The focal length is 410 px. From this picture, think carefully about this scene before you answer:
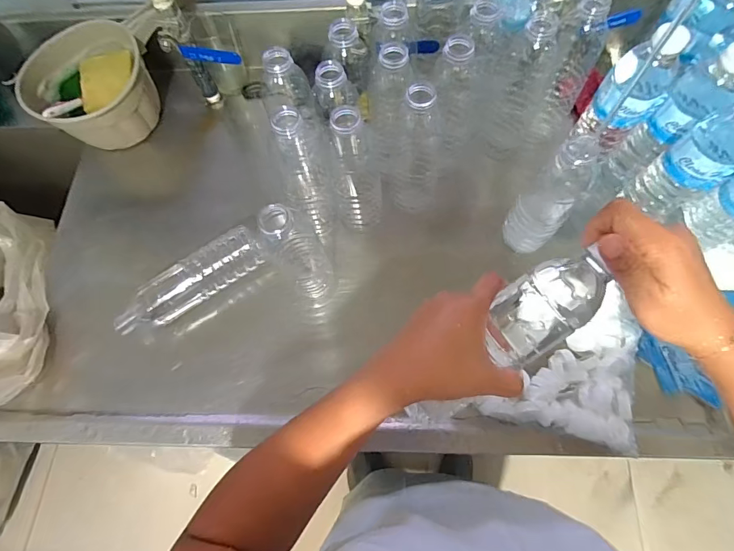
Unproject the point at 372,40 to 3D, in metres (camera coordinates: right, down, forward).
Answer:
(0.007, -0.314, 0.543)

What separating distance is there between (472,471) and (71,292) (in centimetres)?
115.8

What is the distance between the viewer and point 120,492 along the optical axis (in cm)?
137.4

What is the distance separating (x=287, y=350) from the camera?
1.753 feet

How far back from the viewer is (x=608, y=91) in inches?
18.73

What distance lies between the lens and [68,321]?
570 mm

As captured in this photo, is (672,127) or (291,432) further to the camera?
(672,127)

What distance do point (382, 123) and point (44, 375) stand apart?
553 mm

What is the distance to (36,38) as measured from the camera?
2.206ft

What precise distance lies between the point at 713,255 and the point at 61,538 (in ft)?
5.950

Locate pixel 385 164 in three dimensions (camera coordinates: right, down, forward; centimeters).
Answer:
(2.4, -14.9, 54.6)

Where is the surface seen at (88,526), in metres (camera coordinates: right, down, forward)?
(-0.896, 0.806, 1.323)

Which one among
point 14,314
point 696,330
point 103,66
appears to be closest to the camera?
point 696,330

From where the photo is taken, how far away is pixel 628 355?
1.556ft

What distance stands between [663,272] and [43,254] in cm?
75.7

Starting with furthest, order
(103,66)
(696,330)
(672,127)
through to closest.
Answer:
(103,66) > (672,127) > (696,330)

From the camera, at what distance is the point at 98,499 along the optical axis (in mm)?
1317

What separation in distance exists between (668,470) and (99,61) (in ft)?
5.490

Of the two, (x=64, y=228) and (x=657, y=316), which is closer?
(x=657, y=316)

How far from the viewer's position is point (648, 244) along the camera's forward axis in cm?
28.3

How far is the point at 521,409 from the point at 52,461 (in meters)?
1.510

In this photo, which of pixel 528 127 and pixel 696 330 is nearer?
pixel 696 330

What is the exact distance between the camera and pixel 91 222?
2.049 feet
